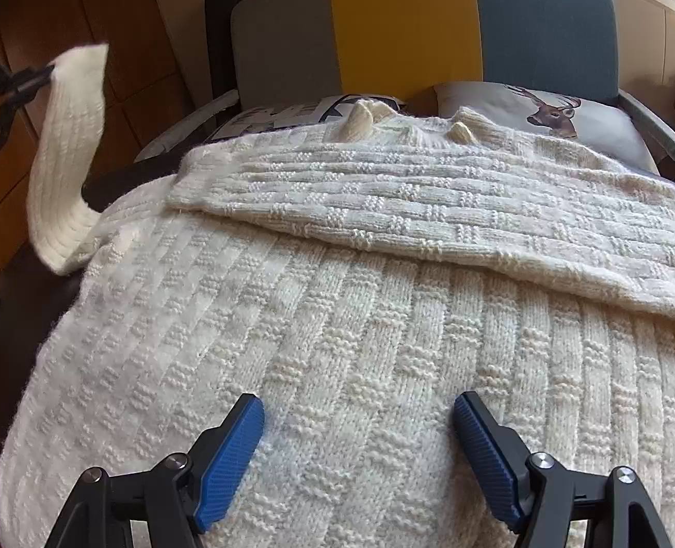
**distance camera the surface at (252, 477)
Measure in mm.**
The camera is 96 mm from the surface at (252, 477).

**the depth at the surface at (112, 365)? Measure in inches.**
About 5.7 in from the camera.

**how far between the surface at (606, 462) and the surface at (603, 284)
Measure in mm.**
Roughly 83 mm in a straight line.

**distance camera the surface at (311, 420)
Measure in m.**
The surface at (311, 420) sits about 0.110 m away.

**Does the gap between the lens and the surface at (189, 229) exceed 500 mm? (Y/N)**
N

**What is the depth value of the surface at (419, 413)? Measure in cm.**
Somewhere near 10.4 cm.

